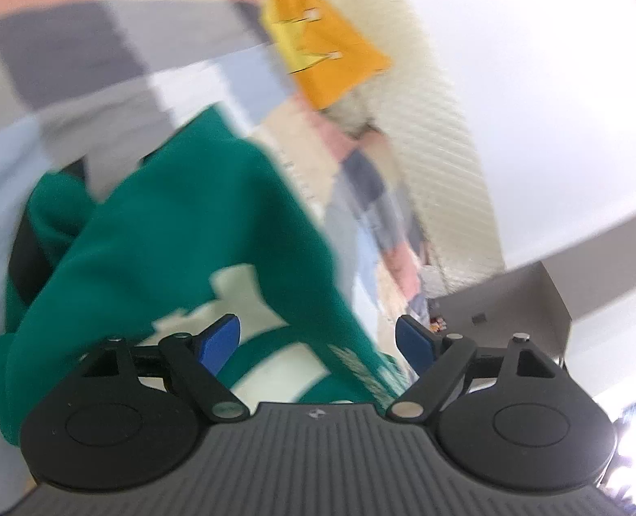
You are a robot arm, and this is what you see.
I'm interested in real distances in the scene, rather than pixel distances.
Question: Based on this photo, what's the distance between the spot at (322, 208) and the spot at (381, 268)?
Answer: Measured point to point, the spot at (322, 208) and the spot at (381, 268) are 39.2 cm apart.

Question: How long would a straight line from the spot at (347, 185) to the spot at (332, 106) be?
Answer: The spot at (332, 106) lies at a distance from the spot at (347, 185) of about 41.8 cm.

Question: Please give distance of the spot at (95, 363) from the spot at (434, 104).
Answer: Measured point to point, the spot at (95, 363) and the spot at (434, 104) are 127.0 cm apart.

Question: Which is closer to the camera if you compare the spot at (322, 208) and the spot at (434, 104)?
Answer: Looking at the spot at (322, 208) and the spot at (434, 104), the camera sits closer to the spot at (322, 208).

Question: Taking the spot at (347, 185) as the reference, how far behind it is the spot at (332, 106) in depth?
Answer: How much farther the spot at (332, 106) is than the spot at (347, 185) from the camera: 19.8 cm.

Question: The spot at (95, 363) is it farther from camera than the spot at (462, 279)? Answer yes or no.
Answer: No.

